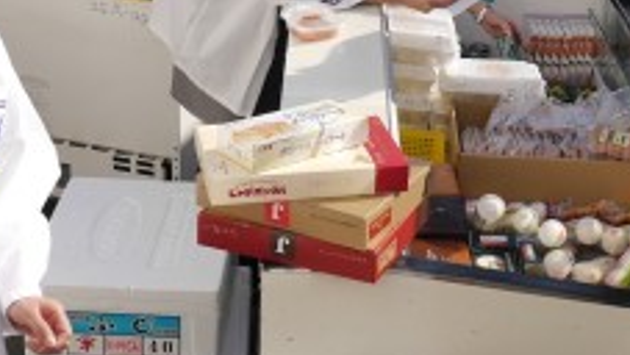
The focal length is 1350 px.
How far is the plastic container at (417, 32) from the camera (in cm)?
328.5
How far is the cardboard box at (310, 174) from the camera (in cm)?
238.9
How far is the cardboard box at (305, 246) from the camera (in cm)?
240.4
